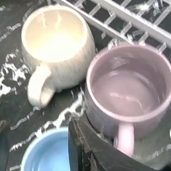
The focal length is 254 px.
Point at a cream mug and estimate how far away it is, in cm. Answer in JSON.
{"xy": [56, 45], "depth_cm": 33.4}
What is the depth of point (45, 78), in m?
0.294
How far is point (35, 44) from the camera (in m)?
0.321
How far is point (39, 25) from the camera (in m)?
0.321
